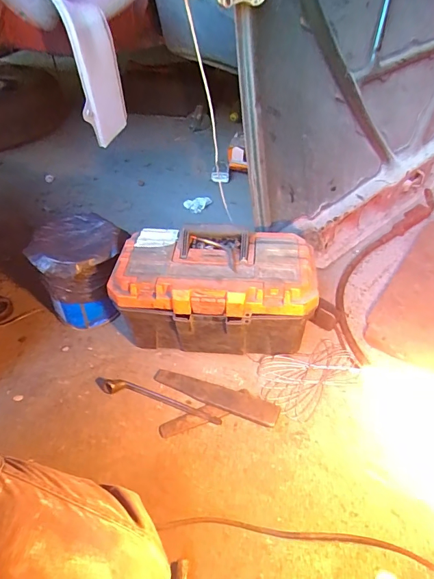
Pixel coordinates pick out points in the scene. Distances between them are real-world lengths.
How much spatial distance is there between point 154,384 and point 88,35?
0.72m

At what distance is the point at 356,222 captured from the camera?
1101 mm

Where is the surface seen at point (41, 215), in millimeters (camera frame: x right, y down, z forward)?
(-584, -245, 1312)

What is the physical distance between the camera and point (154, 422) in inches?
28.92

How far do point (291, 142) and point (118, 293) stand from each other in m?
0.48

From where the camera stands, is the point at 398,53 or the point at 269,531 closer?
the point at 269,531

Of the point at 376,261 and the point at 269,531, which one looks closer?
the point at 269,531

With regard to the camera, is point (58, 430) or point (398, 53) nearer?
point (58, 430)

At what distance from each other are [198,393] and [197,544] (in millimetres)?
250

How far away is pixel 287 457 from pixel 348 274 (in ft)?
1.74

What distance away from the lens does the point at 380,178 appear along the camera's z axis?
111.8 cm

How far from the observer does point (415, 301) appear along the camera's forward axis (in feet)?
2.86

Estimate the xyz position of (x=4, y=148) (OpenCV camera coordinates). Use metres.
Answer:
(-0.876, -0.582, 1.624)

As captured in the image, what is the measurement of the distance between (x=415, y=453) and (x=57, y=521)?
1.960 feet

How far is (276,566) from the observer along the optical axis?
1.872 feet

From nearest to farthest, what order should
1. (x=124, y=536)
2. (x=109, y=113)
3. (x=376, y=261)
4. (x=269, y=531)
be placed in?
(x=124, y=536) → (x=269, y=531) → (x=109, y=113) → (x=376, y=261)

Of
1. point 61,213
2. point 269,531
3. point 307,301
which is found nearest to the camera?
point 269,531

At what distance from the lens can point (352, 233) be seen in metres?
1.09

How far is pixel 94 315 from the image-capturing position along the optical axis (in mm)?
883

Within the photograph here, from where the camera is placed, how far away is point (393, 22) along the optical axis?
1.01 m

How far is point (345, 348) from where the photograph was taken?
834mm

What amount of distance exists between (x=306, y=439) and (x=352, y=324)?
309 mm

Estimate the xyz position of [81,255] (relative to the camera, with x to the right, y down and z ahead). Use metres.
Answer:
(-0.271, -0.068, 0.787)
